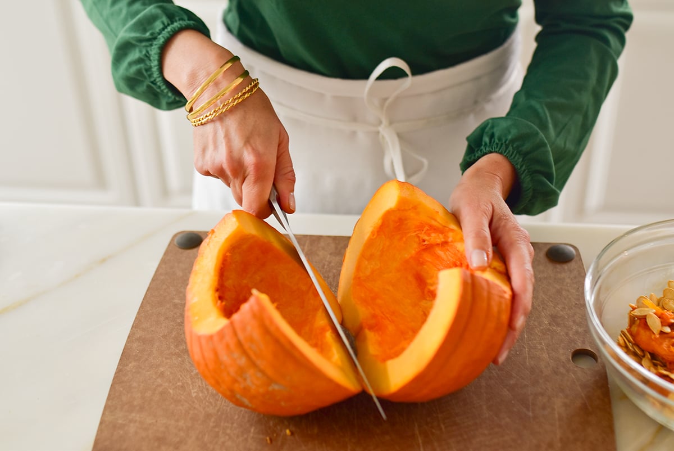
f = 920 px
For the gold bracelet @ (x=226, y=107) and the apron tie @ (x=386, y=126), which is farther from the camera?
a: the gold bracelet
b: the apron tie

b

Does the gap between the lens and the knife @ (x=323, y=298) exceed 1000 mm?
a: Yes
b: No

b

Estimate the true distance between the apron tie @ (x=386, y=126) and the stacked bracelet @ (x=226, y=104).
a: 229 mm
b: 481 mm

a

please estimate depth for the stacked bracelet @ (x=226, y=104)
a: 759 mm
b: 1743 mm
c: 1150 mm
d: 501 mm

a

Need depth of point (x=486, y=168) from the camera.
a: 465 mm
b: 806 mm

b

If I drew a straight line from the knife @ (x=323, y=298) to the gold bracelet @ (x=226, y=107), how long would it be?
a: 318 mm
b: 100 mm
c: 178 mm
d: 568 mm

c

